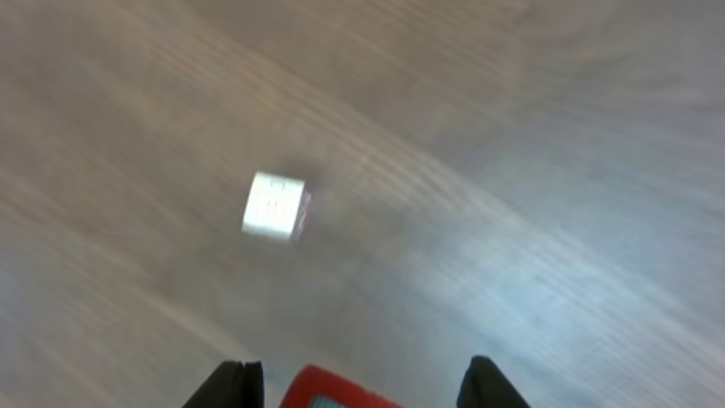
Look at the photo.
The camera sees the surface at (128,75) at a depth of 34.9 cm.
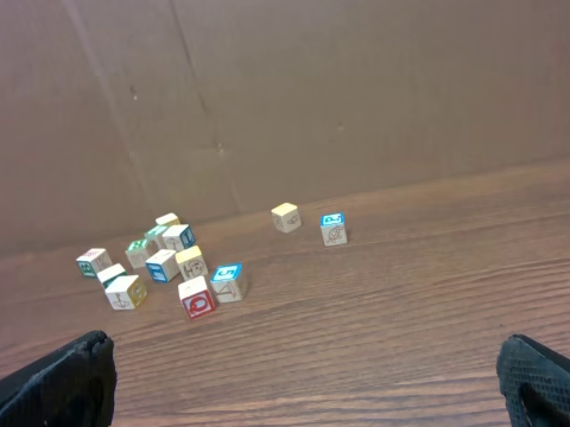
The camera sees the surface at (382,147) at a depth of 57.8 cm.
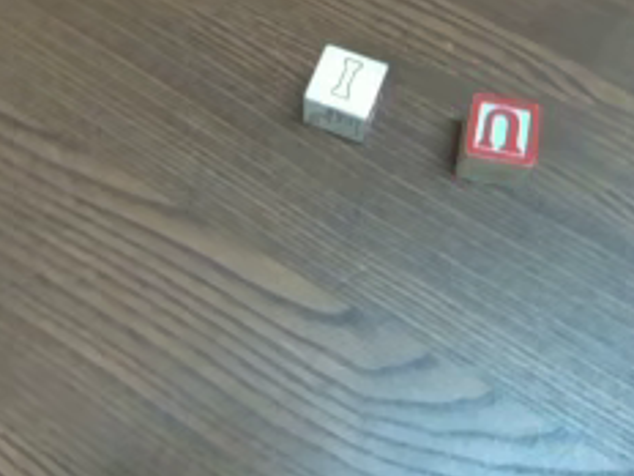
The camera sees the surface at (373,357) at a depth of 39.2 cm.
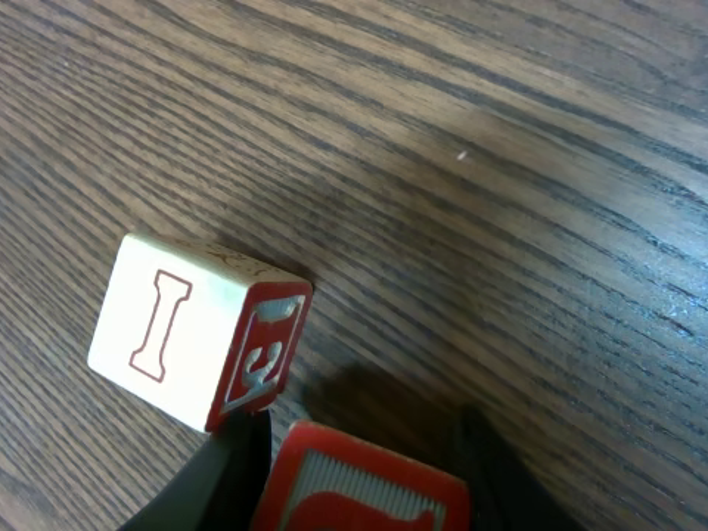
The camera sees the surface at (67,477) at a depth of 13.4 cm.
